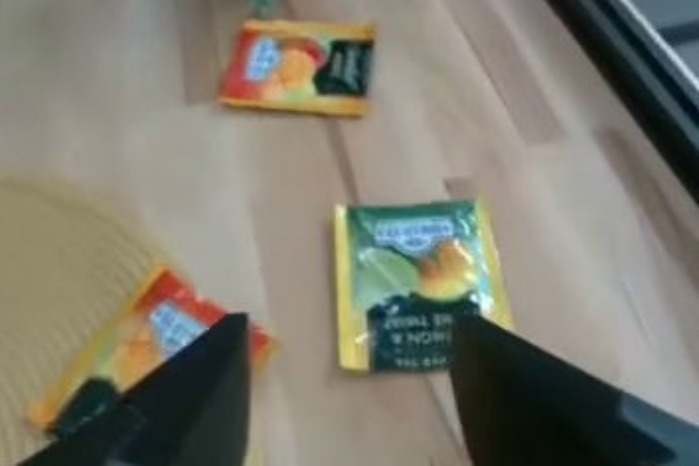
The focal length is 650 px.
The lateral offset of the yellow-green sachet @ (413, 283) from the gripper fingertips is 3.4 centimeters to the right.
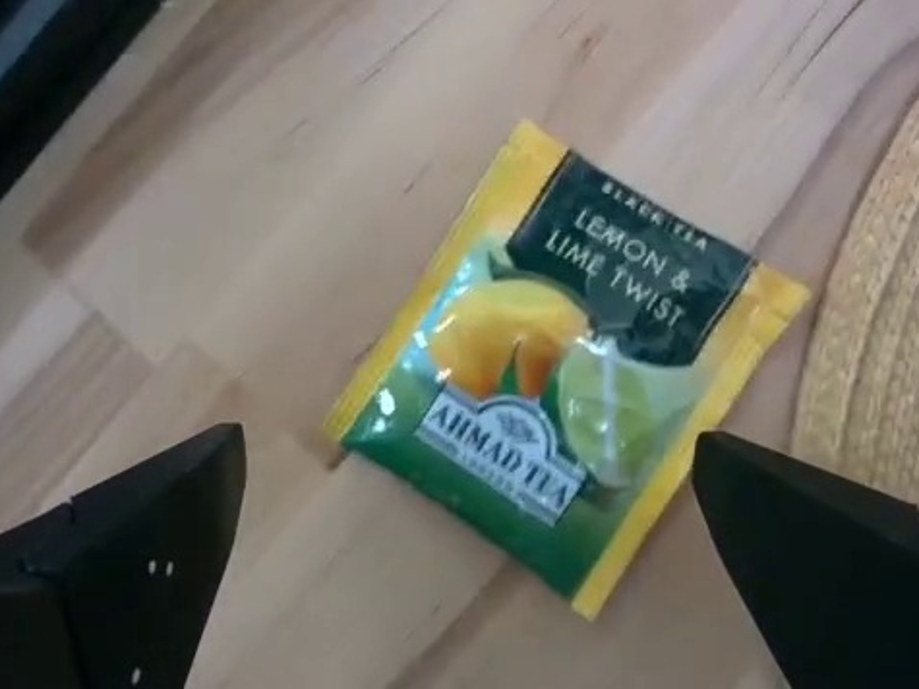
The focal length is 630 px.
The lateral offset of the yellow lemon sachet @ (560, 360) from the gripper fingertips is 1.7 centimeters to the right.
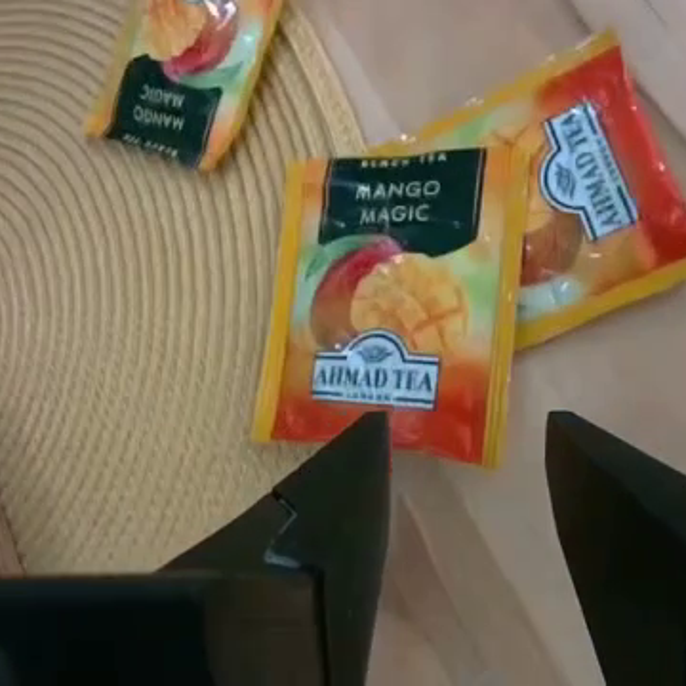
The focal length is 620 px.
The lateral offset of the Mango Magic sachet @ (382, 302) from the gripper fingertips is 2.0 centimeters to the left.
